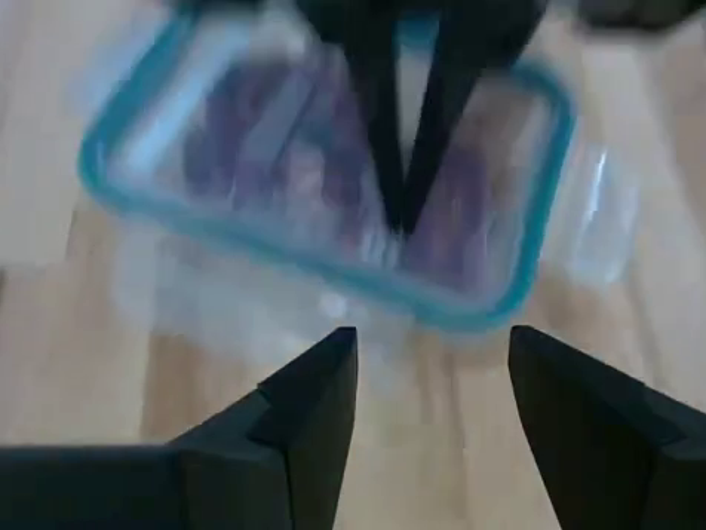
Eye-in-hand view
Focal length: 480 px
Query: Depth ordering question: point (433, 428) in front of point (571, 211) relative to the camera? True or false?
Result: true
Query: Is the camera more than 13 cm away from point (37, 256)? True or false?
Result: true
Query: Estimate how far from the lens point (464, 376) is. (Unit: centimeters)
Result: 21.0
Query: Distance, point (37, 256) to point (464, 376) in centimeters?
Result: 21.5
